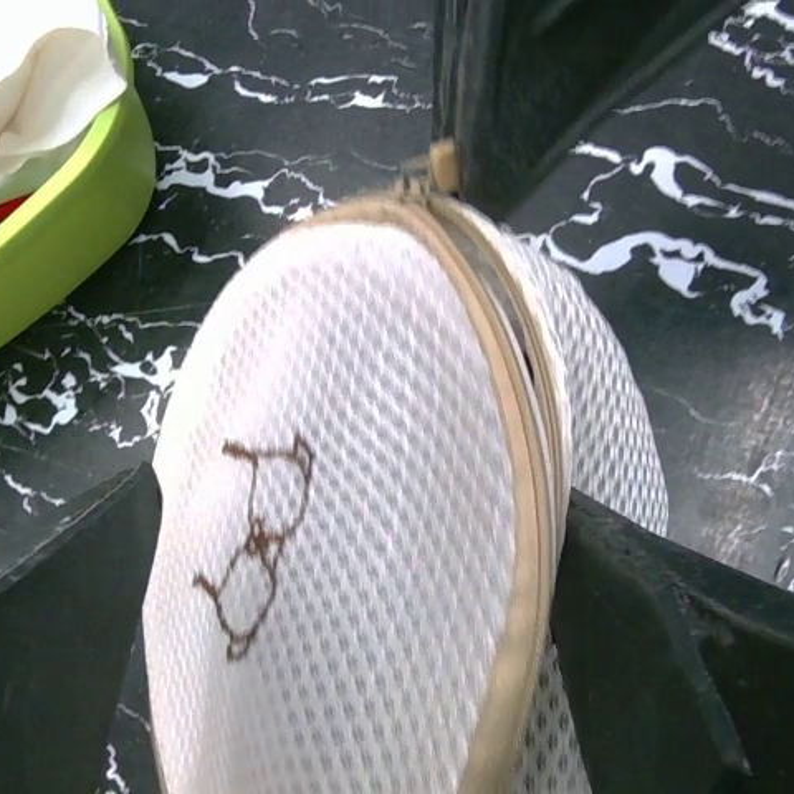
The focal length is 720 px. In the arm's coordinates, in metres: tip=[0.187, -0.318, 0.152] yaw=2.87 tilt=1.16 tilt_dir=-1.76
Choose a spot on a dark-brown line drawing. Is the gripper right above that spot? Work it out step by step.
Dark-brown line drawing: pixel (263, 541)
Spot straight below the gripper: (341, 494)
Offset right in the image ≈ -0.018 m
Offset up in the image ≈ -0.010 m
Image right, in the arm's axes = (cos(yaw), sin(yaw)) = (cos(2.87), sin(2.87)) = (-0.963, 0.268)
Image up, in the arm's axes = (-sin(yaw), cos(yaw)) = (-0.268, -0.963)
Move = offset right × image right + offset up × image up = -0.018 × (-0.963, 0.268) + (-0.010) × (-0.268, -0.963) = (0.020, 0.005) m
New position = tip + move = (0.187, -0.318) + (0.020, 0.005) = (0.207, -0.313) m
Distance to move = √(0.020² + 0.005²) = 0.021 m
Lined up (within 0.02 m)? 0.021 ≥ 0.02, so no
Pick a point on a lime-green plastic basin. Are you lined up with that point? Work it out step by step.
Lime-green plastic basin: pixel (5, 280)
Spot straight below the gripper: (341, 494)
Offset right in the image ≈ -0.159 m
Offset up in the image ≈ 0.104 m
Image right, in the arm's axes = (cos(yaw), sin(yaw)) = (cos(2.87), sin(2.87)) = (-0.963, 0.268)
Image up, in the arm's axes = (-sin(yaw), cos(yaw)) = (-0.268, -0.963)
Move = offset right × image right + offset up × image up = -0.159 × (-0.963, 0.268) + 0.104 × (-0.268, -0.963) = (0.125, -0.143) m
New position = tip + move = (0.187, -0.318) + (0.125, -0.143) = (0.312, -0.461) m
Distance to move = √(0.125² + (-0.143)²) = 0.190 m
Lined up (within 0.02 m)? 0.190 ≥ 0.02, so no
